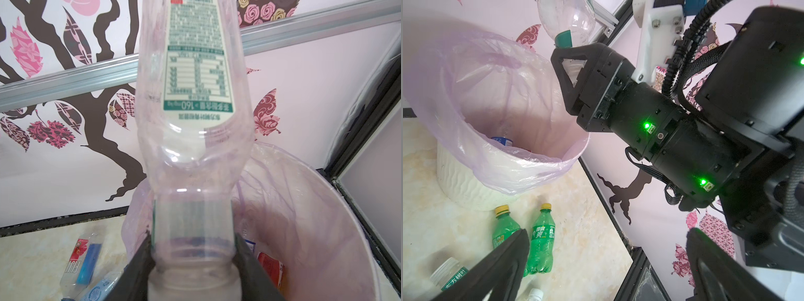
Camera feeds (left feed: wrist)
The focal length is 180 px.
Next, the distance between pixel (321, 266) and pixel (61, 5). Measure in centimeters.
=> Close to 49.0 centimeters.
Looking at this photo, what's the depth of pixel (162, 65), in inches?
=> The depth is 3.1 inches.
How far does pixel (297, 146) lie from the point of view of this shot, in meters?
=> That's 0.526 meters.
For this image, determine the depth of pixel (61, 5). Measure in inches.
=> It's roughly 8.6 inches from the lens.
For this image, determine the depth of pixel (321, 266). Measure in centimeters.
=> 26.1 centimeters.
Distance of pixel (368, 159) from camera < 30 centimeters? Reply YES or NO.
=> NO
